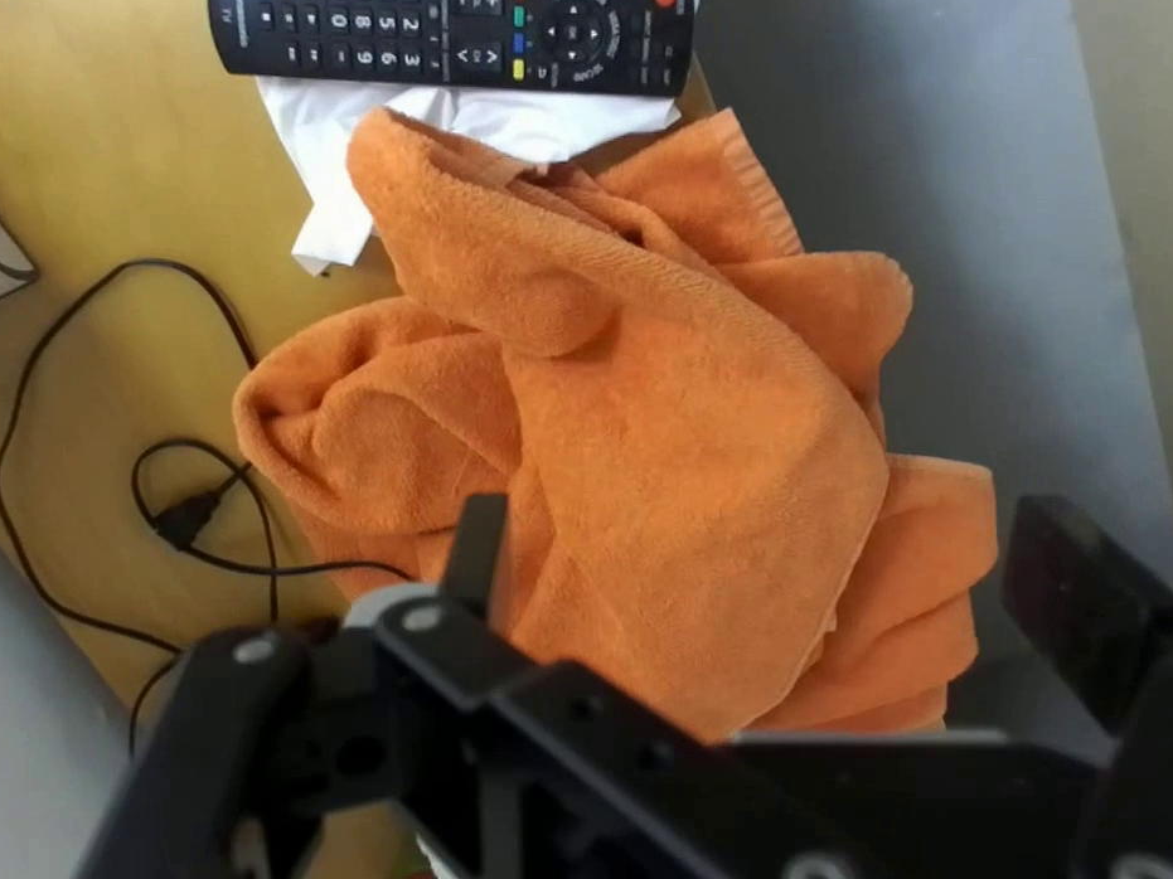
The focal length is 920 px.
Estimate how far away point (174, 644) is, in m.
0.58
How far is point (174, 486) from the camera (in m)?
0.53
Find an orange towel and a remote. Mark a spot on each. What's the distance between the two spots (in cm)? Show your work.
Orange towel: at (615, 364), depth ≈ 39.8 cm
Remote: at (486, 30), depth ≈ 40.5 cm
Difference in the image plane ≈ 15.7 cm
Depth difference = 40.5 − 39.8 = 0.7 cm
Straight-line distance = √(difference in the image plane² + depth difference²) = √(15.7² + 0.7²) = 15.7 cm
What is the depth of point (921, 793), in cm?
8.8
